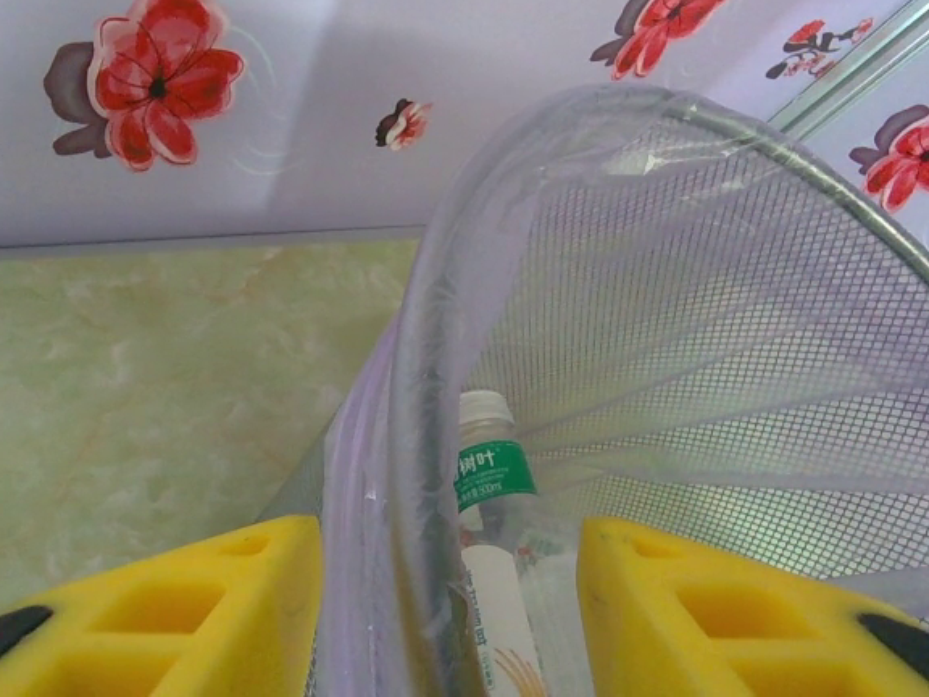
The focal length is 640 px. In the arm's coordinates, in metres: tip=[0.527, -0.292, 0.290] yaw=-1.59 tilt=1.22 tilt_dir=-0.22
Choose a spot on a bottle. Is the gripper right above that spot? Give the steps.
Bottle: at (518, 552)
Going straight down, the gripper lands at: (167, 691)
Offset right in the image ≈ 0.140 m
Offset up in the image ≈ 0.063 m
Image right, in the arm's axes = (cos(yaw), sin(yaw)) = (cos(-1.59), sin(-1.59)) = (-0.019, -1.000)
Image up, in the arm's axes = (-sin(yaw), cos(yaw)) = (1.000, -0.019)
Move = offset right * image right + offset up * image up = 0.140 * (-0.019, -1.000) + 0.063 * (1.000, -0.019) = (0.060, -0.141) m
Target = tip + move = (0.527, -0.292) + (0.060, -0.141) = (0.587, -0.433) m
Distance to move = sqrt(0.060^2 + (-0.141)^2) = 0.153 m
Lined up (within 0.02 m)? 0.153 >= 0.02, so no
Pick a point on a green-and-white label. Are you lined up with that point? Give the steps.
Green-and-white label: at (494, 470)
Going straight down, the gripper lands at: (167, 691)
Offset right in the image ≈ 0.111 m
Offset up in the image ≈ 0.091 m
Image right, in the arm's axes = (cos(yaw), sin(yaw)) = (cos(-1.59), sin(-1.59)) = (-0.019, -1.000)
Image up, in the arm's axes = (-sin(yaw), cos(yaw)) = (1.000, -0.019)
Move = offset right * image right + offset up * image up = 0.111 * (-0.019, -1.000) + 0.091 * (1.000, -0.019) = (0.089, -0.113) m
Target = tip + move = (0.527, -0.292) + (0.089, -0.113) = (0.616, -0.405) m
Distance to move = sqrt(0.089^2 + (-0.113)^2) = 0.144 m
Lined up (within 0.02 m)? 0.144 >= 0.02, so no
